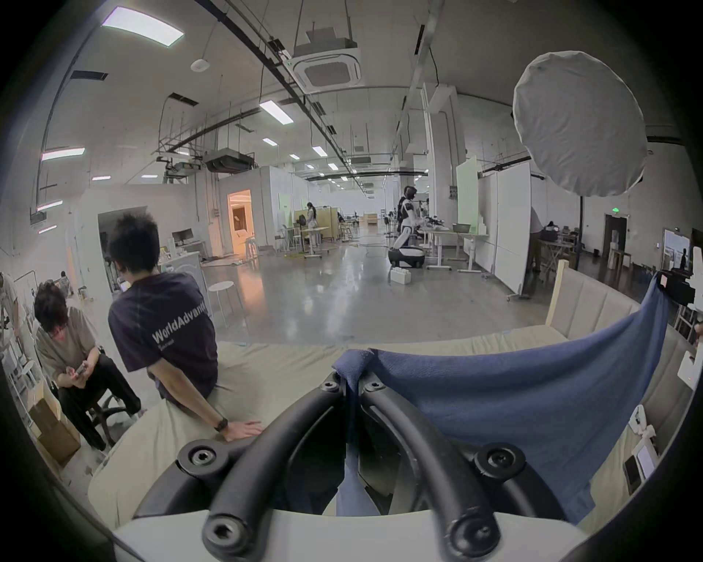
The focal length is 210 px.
[INFO] true distance pixel <254, 274> to pixel <327, 271> (metres): 1.69
[INFO] pixel <323, 307> camera depth (metres): 2.58
[INFO] depth at pixel <392, 320> (metres): 2.14
[INFO] farther from camera (pixel <277, 161> vs pixel <275, 441>): pixel <277, 161>
[INFO] pixel <327, 271> depth (metres): 4.10
[INFO] est. distance pixel <212, 127> to pixel <392, 320> (metres): 5.94
[INFO] depth reading for pixel <254, 274> (metres): 4.30
[INFO] Euclidean pixel <275, 441>–pixel <323, 307> (metres): 2.56
